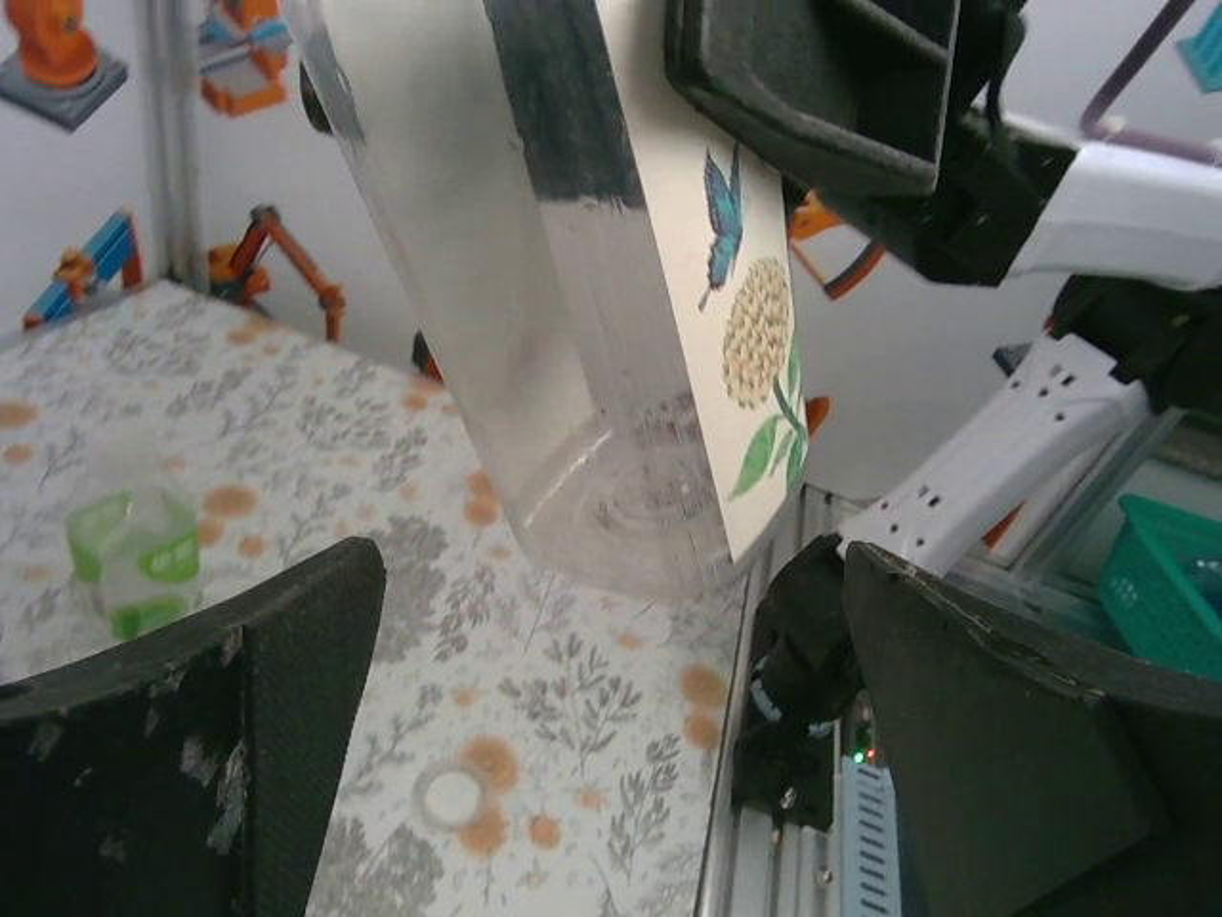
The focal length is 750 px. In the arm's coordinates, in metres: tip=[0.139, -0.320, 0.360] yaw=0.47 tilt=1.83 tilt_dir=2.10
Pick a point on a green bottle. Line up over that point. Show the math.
Green bottle: at (134, 554)
Going straight down, the gripper lands at: (610, 554)
Gap right in the image: about -0.225 m
Gap up in the image: about 0.200 m
Image right, in the arm's axes = (cos(yaw), sin(yaw)) = (cos(0.47), sin(0.47)) = (0.892, 0.453)
Image up, in the arm's axes = (-sin(yaw), cos(yaw)) = (-0.453, 0.892)
Move = gap right * image right + gap up * image up = -0.225 * (0.892, 0.453) + 0.200 * (-0.453, 0.892) = (-0.291, 0.076) m
Goal = tip + move = (0.139, -0.320) + (-0.291, 0.076) = (-0.152, -0.244) m
Distance to move = sqrt((-0.291)^2 + 0.076^2) = 0.301 m
Lined up before moving (within 0.02 m)? 0.301 >= 0.02, so no
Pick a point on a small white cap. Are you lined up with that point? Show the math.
Small white cap: at (453, 788)
Going straight down, the gripper lands at: (610, 554)
Gap right in the image: about -0.025 m
Gap up in the image: about 0.153 m, after correcting for the viewing angle (in raw pixels, the point is below the landing spot)
Image right, in the arm's axes = (cos(yaw), sin(yaw)) = (cos(0.47), sin(0.47)) = (0.892, 0.453)
Image up, in the arm's axes = (-sin(yaw), cos(yaw)) = (-0.453, 0.892)
Move = gap right * image right + gap up * image up = -0.025 * (0.892, 0.453) + 0.153 * (-0.453, 0.892) = (-0.092, 0.125) m
Goal = tip + move = (0.139, -0.320) + (-0.092, 0.125) = (0.047, -0.195) m
Distance to move = sqrt((-0.092)^2 + 0.125^2) = 0.155 m
Lined up (within 0.02 m)? 0.155 >= 0.02, so no
